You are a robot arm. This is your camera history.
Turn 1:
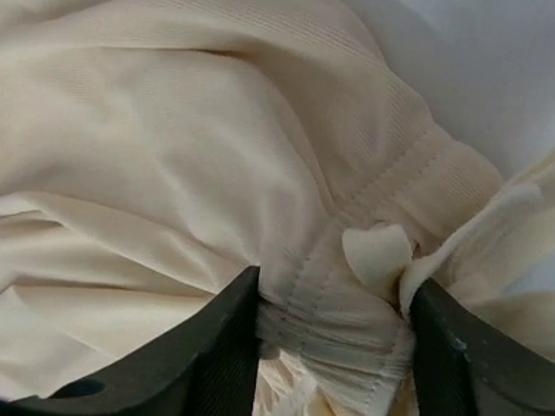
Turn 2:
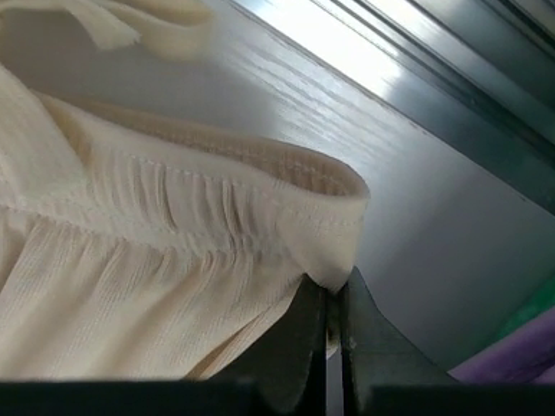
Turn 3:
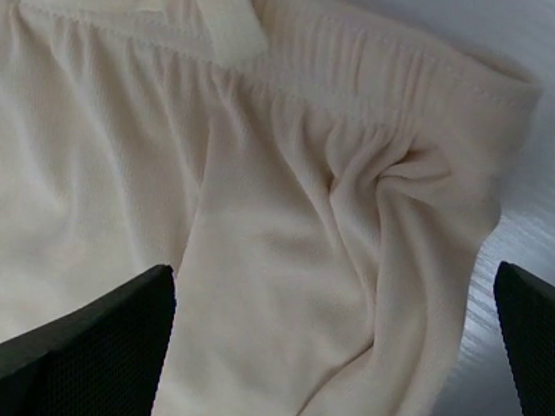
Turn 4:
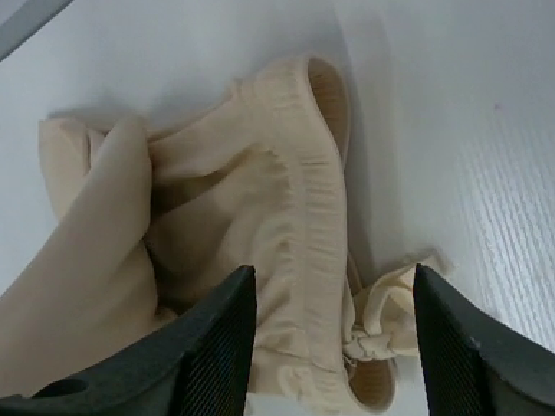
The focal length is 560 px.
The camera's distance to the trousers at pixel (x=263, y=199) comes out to 29.1 cm.
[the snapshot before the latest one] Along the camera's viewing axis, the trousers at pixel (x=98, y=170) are 19.5 cm out.
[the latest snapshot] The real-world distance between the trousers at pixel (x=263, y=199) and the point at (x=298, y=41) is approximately 8.2 cm.
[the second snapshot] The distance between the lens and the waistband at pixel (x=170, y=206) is 15.3 cm.
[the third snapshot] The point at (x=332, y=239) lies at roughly 18.0 cm from the camera.
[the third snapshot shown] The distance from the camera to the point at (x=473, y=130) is 15.0 cm.
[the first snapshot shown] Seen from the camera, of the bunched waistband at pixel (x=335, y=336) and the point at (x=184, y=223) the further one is the point at (x=184, y=223).
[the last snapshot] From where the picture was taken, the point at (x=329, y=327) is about 27.7 cm away.
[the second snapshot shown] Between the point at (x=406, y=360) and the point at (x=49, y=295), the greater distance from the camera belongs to the point at (x=49, y=295).
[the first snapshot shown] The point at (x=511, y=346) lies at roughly 8.9 cm from the camera.
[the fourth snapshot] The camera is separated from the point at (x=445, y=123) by 24.2 cm.
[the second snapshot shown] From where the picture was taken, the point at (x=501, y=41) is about 22.8 cm away.
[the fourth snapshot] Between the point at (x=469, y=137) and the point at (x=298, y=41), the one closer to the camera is the point at (x=469, y=137).
